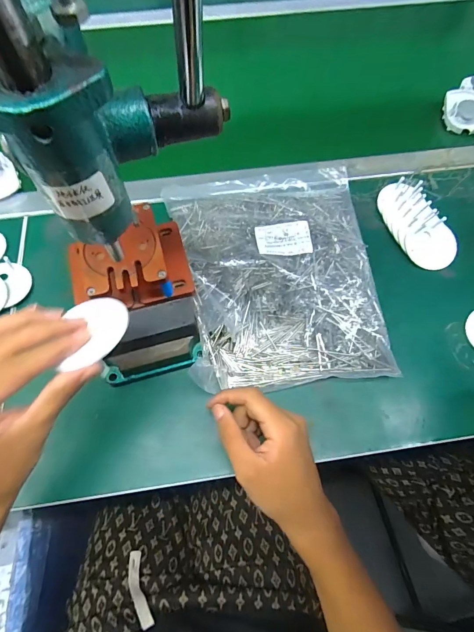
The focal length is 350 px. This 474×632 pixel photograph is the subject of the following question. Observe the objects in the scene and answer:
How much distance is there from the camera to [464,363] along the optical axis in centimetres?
38.5

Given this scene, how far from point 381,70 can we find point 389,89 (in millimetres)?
36

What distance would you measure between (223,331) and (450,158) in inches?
16.24

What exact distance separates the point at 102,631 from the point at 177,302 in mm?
390

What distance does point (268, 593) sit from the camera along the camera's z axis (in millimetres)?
408

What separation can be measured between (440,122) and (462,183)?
0.439 ft

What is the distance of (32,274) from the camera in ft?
1.391

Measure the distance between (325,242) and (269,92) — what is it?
0.449 meters

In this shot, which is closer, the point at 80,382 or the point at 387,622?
the point at 80,382

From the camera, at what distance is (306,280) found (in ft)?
1.231

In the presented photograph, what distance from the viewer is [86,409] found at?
1.187 feet

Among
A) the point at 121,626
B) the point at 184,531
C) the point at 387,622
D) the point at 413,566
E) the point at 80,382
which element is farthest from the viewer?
the point at 413,566

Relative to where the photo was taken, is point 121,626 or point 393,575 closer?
point 121,626

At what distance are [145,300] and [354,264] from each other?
22.9 cm

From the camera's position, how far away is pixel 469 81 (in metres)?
0.560

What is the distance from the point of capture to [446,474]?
1.674 ft

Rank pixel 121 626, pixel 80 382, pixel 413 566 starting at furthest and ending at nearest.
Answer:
1. pixel 413 566
2. pixel 121 626
3. pixel 80 382

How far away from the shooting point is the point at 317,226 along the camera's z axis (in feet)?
1.299

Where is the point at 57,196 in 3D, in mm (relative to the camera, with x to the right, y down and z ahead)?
(-99, -66, 195)

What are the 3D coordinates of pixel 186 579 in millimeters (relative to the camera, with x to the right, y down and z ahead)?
(-65, 340, 455)

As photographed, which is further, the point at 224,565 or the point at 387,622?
the point at 224,565

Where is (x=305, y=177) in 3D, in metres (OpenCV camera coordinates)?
(0.090, -0.182, 0.463)

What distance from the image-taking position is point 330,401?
14.12 inches
